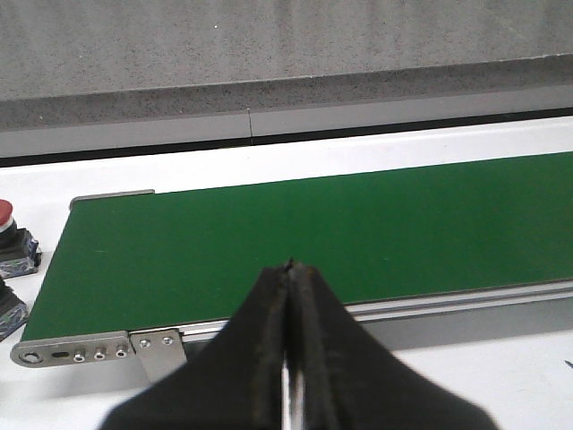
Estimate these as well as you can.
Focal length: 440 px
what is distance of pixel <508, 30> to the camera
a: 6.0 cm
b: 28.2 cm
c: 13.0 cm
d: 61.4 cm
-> d
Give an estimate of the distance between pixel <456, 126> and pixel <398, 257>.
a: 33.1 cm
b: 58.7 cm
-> a
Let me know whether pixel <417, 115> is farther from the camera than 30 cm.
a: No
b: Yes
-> b
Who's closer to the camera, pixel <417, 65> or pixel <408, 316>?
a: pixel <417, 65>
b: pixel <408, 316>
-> b
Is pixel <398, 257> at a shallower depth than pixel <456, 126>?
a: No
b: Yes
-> b
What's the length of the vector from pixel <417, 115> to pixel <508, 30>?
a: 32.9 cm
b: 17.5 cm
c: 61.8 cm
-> b
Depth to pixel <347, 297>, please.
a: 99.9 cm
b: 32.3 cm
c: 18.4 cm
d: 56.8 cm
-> b
